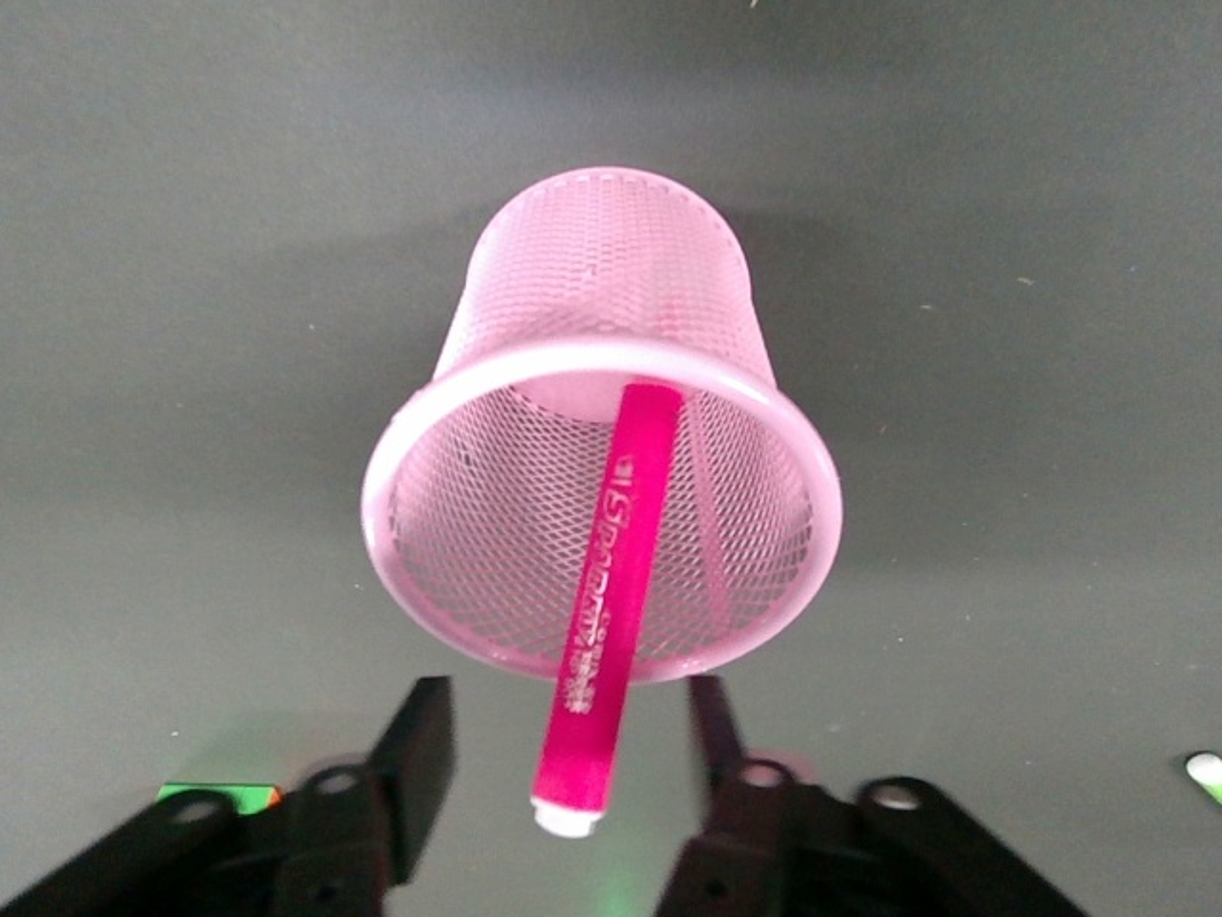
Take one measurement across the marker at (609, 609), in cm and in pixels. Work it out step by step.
True size ≈ 1.3 cm
Endpoints: (576, 603), (643, 617)
Size in the image = √((643 - 576)² + (617 - 603)²) = 68 px
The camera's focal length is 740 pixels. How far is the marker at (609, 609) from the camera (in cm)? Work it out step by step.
Depth = focal length · true size / size in the image = 740 · 1.3 / 68 = 14.1 cm
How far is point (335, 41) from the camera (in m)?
0.173
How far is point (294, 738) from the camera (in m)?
0.365
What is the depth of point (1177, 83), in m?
0.179
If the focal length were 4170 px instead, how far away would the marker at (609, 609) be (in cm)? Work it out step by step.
Depth = focal length · true size / size in the image = 4170 · 1.3 / 68 = 79.7 cm
